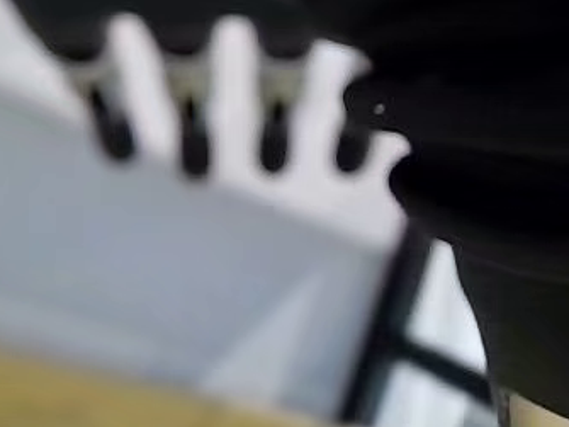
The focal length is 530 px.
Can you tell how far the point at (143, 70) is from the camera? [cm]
37.1 cm.
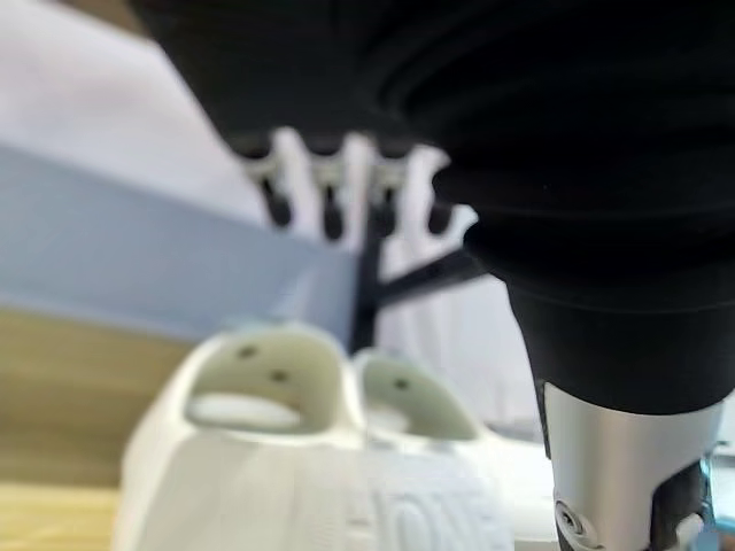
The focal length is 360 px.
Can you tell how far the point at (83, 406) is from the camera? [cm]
25.9 cm.
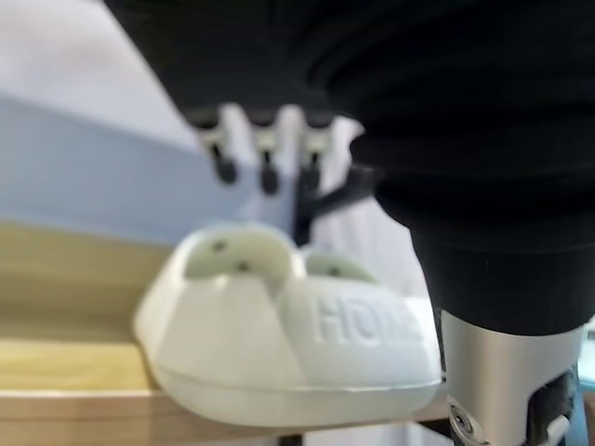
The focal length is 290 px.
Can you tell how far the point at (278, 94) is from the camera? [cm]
8.9 cm.
